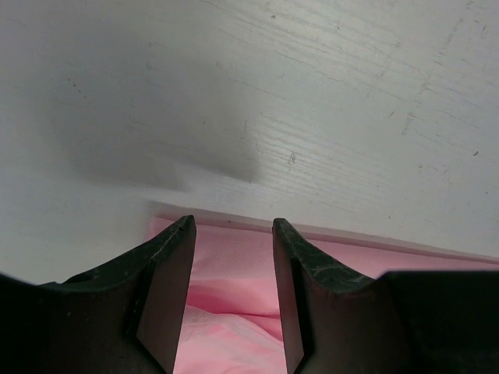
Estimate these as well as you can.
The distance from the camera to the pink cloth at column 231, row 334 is 22.6 cm.
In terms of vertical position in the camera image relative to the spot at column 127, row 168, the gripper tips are further down.
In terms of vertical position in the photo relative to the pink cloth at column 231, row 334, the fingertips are further up.
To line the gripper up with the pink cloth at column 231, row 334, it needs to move 0.4 cm to the left.
